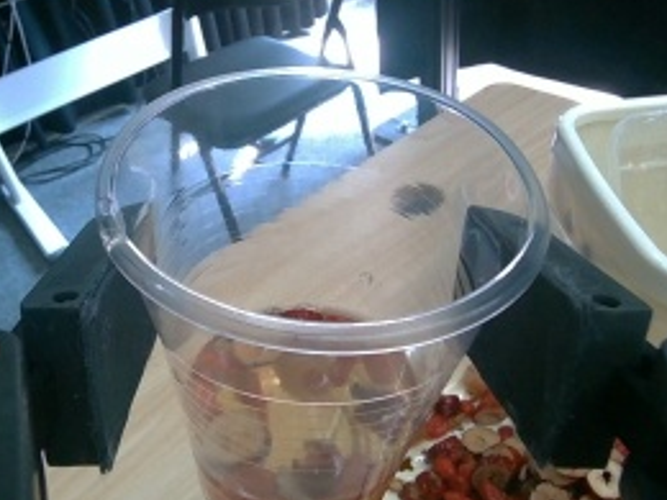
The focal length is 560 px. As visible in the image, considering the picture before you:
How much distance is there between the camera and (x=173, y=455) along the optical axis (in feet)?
1.179

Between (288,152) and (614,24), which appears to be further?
(614,24)

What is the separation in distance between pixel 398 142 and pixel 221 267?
53 mm

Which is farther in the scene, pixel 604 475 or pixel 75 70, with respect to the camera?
pixel 75 70

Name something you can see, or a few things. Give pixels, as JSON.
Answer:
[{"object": "clear plastic cup", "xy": [316, 306]}]

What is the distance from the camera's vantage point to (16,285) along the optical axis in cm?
140.0

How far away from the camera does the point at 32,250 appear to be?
1.514 metres

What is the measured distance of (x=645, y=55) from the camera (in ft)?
4.627

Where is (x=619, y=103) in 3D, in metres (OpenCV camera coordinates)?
(0.166, -0.086, 0.348)

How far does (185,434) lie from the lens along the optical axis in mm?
370

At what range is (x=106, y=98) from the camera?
6.822ft

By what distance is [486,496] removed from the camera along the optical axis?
210 millimetres

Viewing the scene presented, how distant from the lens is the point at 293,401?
0.076 m

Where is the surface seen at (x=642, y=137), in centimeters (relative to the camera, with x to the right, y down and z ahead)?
(18.2, -6.8, 35.5)

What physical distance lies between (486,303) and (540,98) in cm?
64.7

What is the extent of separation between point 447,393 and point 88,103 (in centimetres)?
213.6

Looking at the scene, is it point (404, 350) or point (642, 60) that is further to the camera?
point (642, 60)
